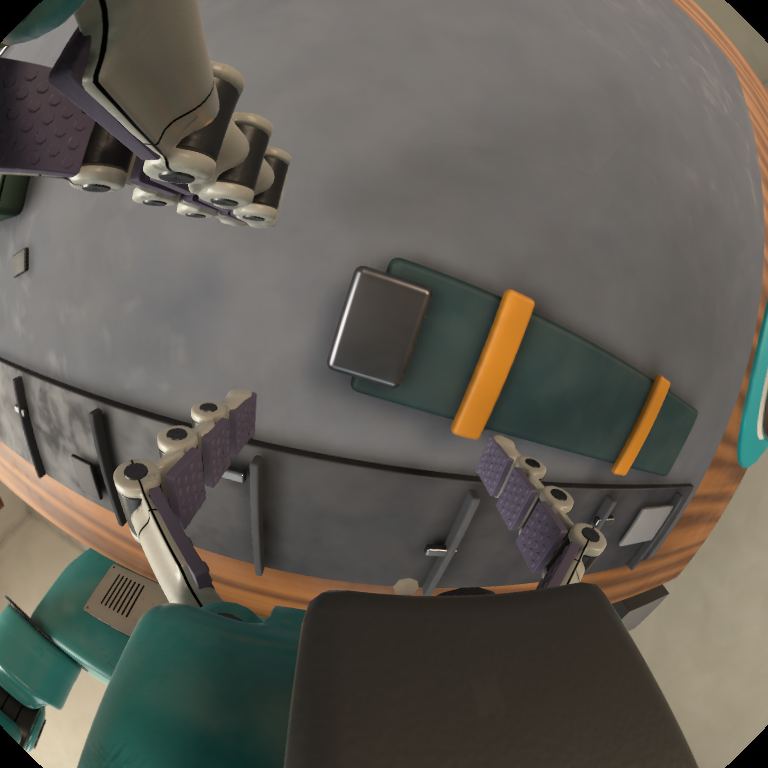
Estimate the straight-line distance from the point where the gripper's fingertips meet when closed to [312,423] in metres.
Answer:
0.049

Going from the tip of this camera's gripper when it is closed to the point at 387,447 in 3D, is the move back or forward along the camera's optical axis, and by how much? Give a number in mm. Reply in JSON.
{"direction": "forward", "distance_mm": 39}

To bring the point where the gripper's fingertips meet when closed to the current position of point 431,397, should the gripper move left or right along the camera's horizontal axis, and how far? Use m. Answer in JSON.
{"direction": "right", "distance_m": 0.031}

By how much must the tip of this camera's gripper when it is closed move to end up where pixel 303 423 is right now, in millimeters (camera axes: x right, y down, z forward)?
(-42, -2, 32)

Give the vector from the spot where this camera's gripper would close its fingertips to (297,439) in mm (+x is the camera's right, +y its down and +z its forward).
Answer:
(-47, 9, 35)

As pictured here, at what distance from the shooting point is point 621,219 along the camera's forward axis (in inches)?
5.68

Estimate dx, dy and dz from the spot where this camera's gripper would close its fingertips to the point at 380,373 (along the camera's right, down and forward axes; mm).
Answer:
(4, -30, 6)

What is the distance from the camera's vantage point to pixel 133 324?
153 millimetres

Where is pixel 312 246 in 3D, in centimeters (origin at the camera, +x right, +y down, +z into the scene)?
(-3.7, -7.2, 14.8)

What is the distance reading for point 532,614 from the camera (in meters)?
0.020

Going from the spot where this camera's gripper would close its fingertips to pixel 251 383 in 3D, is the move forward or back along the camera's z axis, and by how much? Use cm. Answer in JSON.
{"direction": "forward", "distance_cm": 2.2}

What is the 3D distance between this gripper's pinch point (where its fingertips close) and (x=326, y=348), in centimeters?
5.5

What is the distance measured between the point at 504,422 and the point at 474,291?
7.9 centimetres

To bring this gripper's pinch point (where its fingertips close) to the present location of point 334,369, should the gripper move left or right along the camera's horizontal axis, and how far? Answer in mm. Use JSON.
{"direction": "left", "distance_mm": 19}

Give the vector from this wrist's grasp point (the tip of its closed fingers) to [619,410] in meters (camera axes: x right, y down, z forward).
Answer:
(0.175, -0.006, 0.030)

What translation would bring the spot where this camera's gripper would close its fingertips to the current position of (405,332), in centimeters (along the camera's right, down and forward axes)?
(1.6, -5.0, 0.0)

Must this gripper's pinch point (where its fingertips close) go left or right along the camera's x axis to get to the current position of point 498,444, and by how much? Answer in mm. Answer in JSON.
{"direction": "right", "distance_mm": 61}

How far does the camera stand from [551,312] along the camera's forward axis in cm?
16.4

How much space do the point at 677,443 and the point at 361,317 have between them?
0.305 m

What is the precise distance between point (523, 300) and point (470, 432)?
7.7cm
